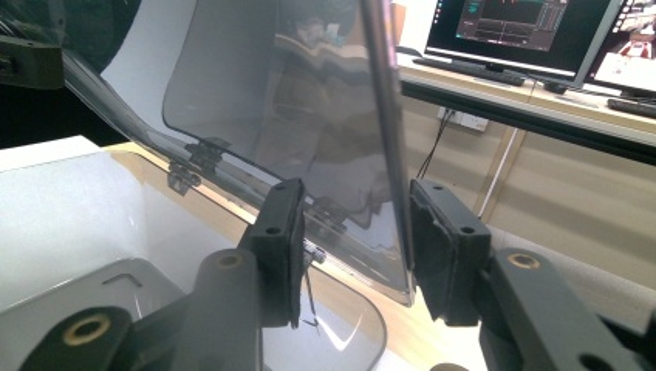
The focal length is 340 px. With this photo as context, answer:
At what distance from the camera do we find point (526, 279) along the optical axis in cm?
6.2

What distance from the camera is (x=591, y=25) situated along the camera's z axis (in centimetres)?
117.6

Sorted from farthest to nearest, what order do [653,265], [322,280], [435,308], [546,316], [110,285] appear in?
[653,265]
[110,285]
[322,280]
[435,308]
[546,316]

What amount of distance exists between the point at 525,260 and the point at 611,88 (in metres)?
1.53

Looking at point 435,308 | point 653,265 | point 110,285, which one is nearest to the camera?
point 435,308

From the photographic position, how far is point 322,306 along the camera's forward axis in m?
0.18

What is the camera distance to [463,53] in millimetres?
1457

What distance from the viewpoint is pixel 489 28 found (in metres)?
1.37

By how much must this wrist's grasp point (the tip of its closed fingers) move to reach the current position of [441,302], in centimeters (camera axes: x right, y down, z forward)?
(1.8, 2.1, -3.5)

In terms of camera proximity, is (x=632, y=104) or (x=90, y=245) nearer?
(x=90, y=245)

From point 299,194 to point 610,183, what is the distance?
1300 mm

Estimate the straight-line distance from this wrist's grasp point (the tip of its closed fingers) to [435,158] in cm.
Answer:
125.0

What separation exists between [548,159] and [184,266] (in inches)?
47.64

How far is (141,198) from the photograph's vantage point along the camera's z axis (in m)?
0.26

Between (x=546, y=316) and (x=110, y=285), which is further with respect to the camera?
(x=110, y=285)

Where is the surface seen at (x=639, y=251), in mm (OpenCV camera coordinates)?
(989, 211, 1057)

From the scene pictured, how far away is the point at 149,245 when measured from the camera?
0.28 m

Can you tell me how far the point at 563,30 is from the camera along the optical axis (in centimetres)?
122.7

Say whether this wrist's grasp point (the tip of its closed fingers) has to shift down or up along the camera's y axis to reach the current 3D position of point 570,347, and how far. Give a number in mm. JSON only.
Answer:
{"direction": "down", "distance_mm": 16}

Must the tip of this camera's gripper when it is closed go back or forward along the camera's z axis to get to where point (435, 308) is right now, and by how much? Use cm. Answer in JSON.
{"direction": "back", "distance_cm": 3.1}

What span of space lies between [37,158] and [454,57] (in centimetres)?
151.2

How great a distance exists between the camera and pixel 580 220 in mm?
1118

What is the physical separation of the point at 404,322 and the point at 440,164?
1.08m

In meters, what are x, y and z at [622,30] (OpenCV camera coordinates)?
(0.999, -0.524, 1.132)

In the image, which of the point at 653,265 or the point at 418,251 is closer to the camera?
the point at 418,251

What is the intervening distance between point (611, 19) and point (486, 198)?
731 millimetres

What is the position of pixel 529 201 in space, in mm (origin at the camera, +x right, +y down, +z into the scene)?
(719, 60, 1186)
